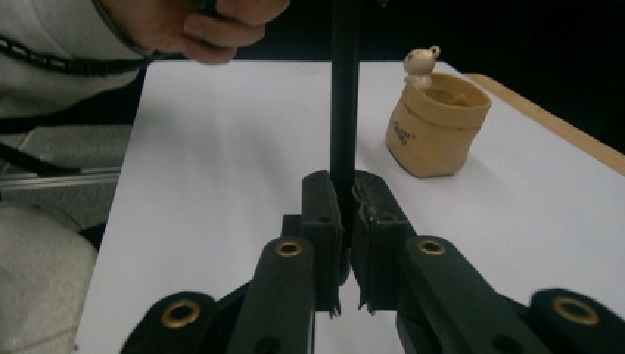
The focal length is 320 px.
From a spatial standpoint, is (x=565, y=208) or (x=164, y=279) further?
(x=565, y=208)

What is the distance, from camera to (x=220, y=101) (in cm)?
38.5

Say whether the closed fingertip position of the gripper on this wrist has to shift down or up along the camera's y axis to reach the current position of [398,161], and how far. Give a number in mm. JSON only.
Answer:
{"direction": "up", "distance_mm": 22}

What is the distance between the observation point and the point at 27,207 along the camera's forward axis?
1.077 ft

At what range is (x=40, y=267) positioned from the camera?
24.7cm

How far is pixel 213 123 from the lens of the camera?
1.130ft

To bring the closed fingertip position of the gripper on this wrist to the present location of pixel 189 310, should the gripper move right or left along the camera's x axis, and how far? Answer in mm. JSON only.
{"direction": "left", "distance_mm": 30}

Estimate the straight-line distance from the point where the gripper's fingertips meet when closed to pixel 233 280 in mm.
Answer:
123

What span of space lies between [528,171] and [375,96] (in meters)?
0.206

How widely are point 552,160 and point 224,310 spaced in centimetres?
41.6

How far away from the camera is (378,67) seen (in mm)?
539

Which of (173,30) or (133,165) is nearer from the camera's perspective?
(173,30)

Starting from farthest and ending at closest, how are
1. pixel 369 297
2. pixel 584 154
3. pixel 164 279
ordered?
pixel 584 154 > pixel 164 279 > pixel 369 297

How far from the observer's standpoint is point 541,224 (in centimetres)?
27.2

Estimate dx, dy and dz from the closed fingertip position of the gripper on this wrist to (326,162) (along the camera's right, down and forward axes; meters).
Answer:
(0.005, -0.020, 0.199)

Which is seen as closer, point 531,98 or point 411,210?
point 411,210

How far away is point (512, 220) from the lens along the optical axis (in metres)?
0.272

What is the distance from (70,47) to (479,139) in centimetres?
40.5

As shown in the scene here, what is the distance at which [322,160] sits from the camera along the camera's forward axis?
0.313m

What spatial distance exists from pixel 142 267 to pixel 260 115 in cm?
21.5

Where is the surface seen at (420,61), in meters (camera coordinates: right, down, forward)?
(0.095, -0.101, 0.278)

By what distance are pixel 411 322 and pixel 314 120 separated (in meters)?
0.320

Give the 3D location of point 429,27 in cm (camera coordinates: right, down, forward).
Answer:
(42.7, -54.3, 115.6)

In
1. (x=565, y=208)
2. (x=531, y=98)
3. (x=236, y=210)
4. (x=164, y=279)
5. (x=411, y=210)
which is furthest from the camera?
(x=531, y=98)

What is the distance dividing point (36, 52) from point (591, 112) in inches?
61.35

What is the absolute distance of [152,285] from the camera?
0.637 ft

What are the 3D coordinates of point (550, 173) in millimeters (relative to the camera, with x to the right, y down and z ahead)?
(253, -4, 337)
